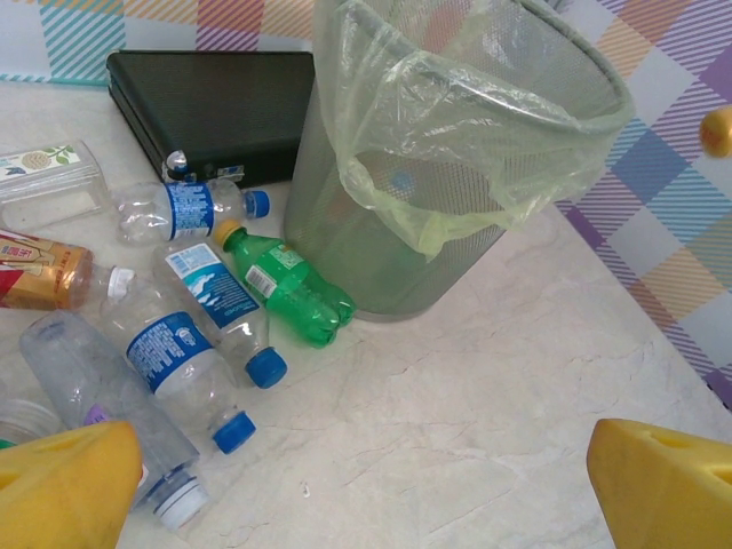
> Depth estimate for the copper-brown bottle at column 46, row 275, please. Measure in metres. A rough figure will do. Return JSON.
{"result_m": 0.35}
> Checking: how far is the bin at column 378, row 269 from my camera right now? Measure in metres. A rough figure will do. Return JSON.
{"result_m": 0.42}
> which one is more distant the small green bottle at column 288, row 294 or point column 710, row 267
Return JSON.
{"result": "point column 710, row 267"}
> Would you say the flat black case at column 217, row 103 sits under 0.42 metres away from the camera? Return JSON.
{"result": false}
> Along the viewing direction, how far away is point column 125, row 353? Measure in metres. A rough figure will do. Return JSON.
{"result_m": 0.35}
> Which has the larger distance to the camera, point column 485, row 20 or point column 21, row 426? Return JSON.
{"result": "point column 485, row 20"}
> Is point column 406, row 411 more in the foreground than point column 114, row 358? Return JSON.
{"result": false}
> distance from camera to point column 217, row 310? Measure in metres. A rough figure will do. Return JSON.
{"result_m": 0.38}
